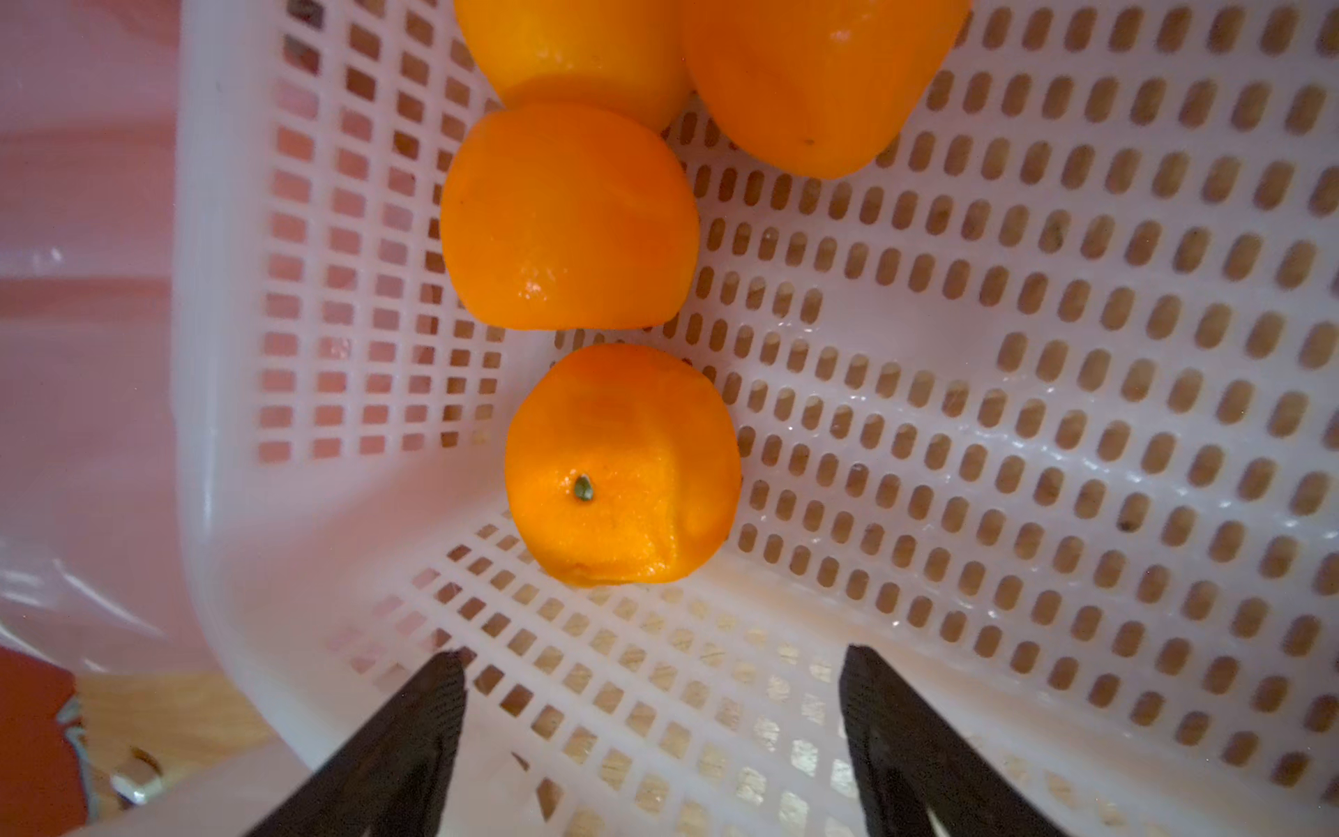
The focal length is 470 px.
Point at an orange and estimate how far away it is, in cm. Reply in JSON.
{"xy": [621, 472], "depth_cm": 12.9}
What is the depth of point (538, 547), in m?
0.143
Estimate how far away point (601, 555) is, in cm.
13.4
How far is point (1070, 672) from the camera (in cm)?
13.4
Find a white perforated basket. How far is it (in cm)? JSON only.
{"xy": [1011, 338], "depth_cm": 13.5}
